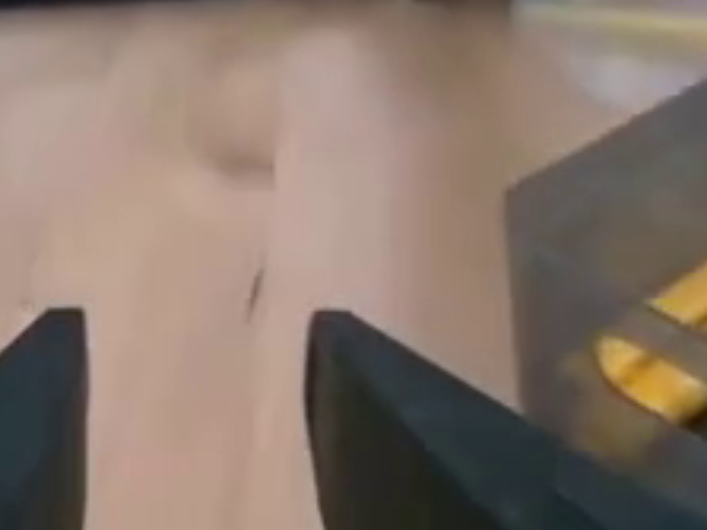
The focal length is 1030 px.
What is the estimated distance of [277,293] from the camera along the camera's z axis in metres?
0.39

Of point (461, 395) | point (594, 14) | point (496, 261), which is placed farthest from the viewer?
point (594, 14)

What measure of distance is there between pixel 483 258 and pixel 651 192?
79 millimetres

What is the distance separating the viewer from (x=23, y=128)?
494 mm

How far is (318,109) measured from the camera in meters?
0.50

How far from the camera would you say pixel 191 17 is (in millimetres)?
591

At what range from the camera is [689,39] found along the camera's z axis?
0.53 m

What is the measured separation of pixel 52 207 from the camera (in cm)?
43.8

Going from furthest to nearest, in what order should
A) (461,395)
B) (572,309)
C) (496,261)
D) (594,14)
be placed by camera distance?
(594,14)
(496,261)
(572,309)
(461,395)

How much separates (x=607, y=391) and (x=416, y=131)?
21.6cm

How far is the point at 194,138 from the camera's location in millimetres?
480

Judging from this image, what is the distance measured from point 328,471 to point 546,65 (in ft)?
1.47

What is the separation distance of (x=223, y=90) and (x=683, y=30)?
216 millimetres

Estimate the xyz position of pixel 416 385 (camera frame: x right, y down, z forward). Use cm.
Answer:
(0.5, 1.0, 9.0)

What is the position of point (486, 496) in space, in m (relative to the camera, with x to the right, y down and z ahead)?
(0.008, 0.015, 0.073)

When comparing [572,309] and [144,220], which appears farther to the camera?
[144,220]

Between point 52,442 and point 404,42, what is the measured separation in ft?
1.61

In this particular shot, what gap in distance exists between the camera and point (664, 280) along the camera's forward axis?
36.1cm

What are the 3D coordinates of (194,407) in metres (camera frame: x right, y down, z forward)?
(-0.052, 0.047, 0.342)

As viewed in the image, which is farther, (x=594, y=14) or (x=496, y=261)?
(x=594, y=14)

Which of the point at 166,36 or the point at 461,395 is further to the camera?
the point at 166,36

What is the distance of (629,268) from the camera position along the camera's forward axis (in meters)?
0.34

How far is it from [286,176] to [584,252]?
0.530 feet
